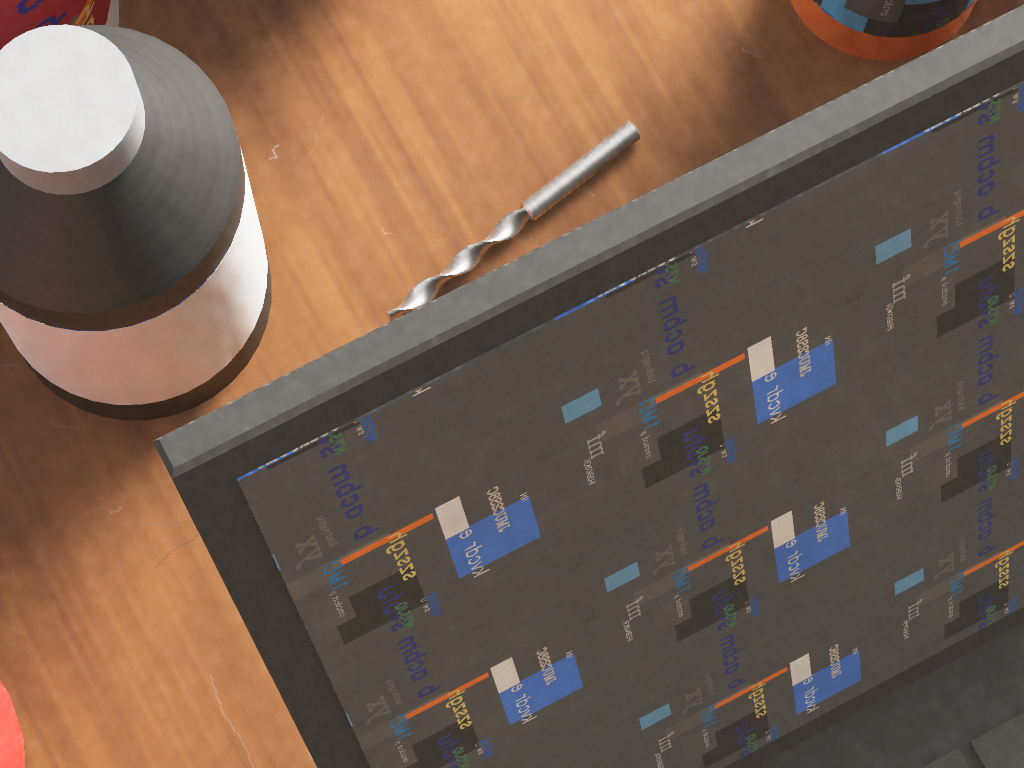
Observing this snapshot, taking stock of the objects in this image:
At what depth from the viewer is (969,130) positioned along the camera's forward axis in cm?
43.6

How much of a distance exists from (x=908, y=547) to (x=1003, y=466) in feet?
0.08

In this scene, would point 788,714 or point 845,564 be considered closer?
point 845,564

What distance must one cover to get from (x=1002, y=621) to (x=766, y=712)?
6.2 cm

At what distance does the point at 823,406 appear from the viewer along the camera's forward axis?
1.579 ft

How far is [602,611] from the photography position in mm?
500

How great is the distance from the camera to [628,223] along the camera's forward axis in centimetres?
41.8

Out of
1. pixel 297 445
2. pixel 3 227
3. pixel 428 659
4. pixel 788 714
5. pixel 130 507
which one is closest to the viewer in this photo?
pixel 297 445

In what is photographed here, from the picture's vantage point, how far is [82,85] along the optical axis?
50.4cm

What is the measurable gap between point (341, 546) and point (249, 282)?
15.4 centimetres

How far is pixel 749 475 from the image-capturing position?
0.49 m

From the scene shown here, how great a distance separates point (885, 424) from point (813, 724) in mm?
111

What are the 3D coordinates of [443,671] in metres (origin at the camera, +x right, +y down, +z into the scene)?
(-0.013, 0.053, 0.489)

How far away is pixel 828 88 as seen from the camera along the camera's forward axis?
2.107ft

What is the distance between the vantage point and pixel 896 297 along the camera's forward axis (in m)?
0.47

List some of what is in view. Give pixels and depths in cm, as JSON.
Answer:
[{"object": "bottle", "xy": [125, 223], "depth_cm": 52.1}]

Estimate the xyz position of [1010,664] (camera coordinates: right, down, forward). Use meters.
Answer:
(0.112, 0.063, 0.594)

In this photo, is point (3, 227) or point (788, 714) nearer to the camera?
point (3, 227)
